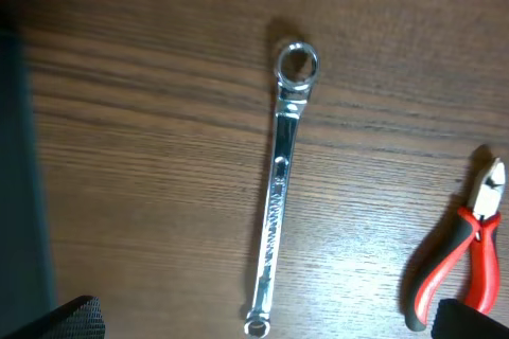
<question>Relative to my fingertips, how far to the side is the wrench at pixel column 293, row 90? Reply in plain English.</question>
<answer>Estimate: 0.011m to the right.</answer>
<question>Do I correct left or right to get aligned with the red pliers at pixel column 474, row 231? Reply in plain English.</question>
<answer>My answer: right.</answer>
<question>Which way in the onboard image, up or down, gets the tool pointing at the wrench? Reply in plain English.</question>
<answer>Up, in its own frame.</answer>
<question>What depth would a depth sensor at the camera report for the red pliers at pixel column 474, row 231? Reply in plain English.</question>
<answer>It's about 0.180m away.</answer>
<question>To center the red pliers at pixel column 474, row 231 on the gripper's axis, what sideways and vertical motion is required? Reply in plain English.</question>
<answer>Shift 0.109m to the right and 0.024m down.</answer>
